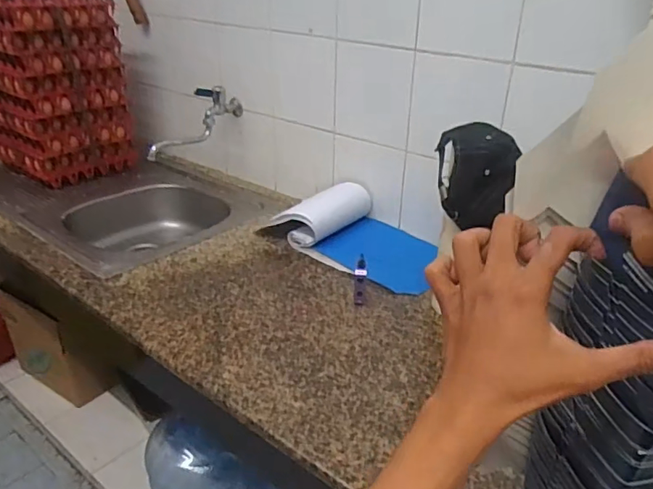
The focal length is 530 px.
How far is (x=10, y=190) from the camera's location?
4.613 ft

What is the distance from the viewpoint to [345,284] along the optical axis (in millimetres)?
1003

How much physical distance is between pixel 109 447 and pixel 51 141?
900 mm

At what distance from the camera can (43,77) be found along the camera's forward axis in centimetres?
129.3

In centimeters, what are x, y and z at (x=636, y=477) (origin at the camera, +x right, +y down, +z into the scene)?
(23.3, 17.5, 37.6)

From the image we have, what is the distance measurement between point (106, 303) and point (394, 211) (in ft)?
2.025

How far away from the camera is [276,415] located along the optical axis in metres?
0.705

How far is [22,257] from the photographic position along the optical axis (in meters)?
1.075

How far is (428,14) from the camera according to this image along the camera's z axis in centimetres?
99.5

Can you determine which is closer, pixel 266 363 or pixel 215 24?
pixel 266 363

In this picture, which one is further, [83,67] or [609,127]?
[83,67]

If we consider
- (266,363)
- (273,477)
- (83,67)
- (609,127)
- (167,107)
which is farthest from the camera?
(167,107)

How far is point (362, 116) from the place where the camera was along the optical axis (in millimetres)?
1164

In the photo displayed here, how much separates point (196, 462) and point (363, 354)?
60.2 centimetres

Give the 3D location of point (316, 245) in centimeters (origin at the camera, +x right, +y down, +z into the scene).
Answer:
(-1.9, 0.3, 111.3)

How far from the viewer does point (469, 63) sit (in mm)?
976

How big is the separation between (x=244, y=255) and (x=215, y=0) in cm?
68.7

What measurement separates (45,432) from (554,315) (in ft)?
5.699

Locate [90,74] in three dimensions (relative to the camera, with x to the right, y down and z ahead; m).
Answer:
(-0.597, -0.429, 1.391)

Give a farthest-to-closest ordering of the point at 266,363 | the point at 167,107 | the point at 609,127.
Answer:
the point at 167,107, the point at 266,363, the point at 609,127

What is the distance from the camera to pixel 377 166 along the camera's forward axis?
1.183 meters

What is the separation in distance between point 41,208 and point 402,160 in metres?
0.882
